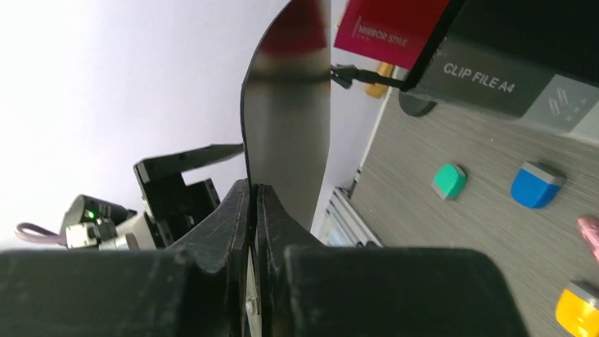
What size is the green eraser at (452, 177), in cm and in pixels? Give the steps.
Physical span ≈ 5.7 cm
Endpoints: (440, 195), (459, 167)
Apparent span = √((459 − 440)² + (195 − 167)²) = 34 px
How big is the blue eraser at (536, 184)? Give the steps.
Physical span ≈ 5.5 cm
Endpoints: (523, 204), (548, 167)
Apparent span = √((548 − 523)² + (204 − 167)²) = 45 px
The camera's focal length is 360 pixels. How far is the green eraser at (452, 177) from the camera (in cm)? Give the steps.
Distance = focal length × physical span / apparent span = 360 × 5.7 / 34 = 60.4 cm
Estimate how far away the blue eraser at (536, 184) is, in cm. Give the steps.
Distance = focal length × physical span / apparent span = 360 × 5.5 / 45 = 44.0 cm
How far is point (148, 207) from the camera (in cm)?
34.0
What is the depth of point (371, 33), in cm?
36.5
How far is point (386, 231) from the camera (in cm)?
73.9
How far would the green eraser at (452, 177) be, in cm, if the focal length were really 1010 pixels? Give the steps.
Distance = focal length × physical span / apparent span = 1010 × 5.7 / 34 = 169.3 cm
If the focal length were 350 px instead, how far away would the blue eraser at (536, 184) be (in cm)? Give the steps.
Distance = focal length × physical span / apparent span = 350 × 5.5 / 45 = 42.8 cm
